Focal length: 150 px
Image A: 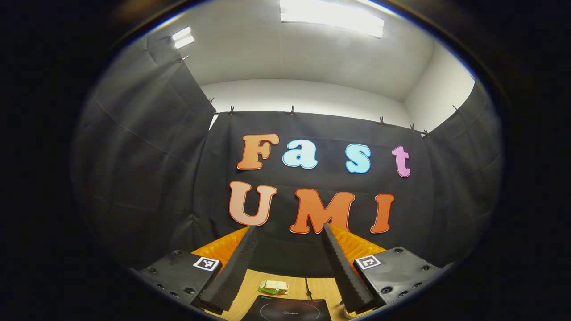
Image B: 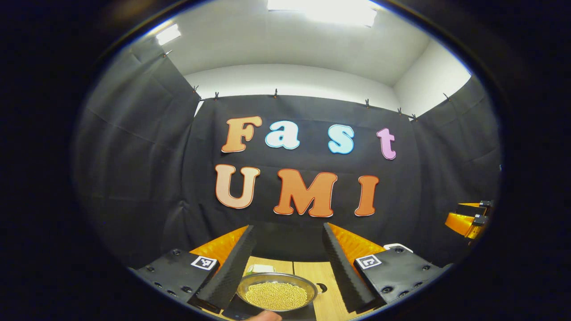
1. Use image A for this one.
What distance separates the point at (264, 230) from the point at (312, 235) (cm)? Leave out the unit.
28
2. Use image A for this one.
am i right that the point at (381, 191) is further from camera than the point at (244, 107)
no
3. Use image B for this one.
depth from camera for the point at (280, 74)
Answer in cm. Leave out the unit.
205
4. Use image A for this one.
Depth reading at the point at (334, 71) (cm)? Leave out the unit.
191
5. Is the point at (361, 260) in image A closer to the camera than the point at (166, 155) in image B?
yes
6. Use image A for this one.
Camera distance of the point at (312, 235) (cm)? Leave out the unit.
72
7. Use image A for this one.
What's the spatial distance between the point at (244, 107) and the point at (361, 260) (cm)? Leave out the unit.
247
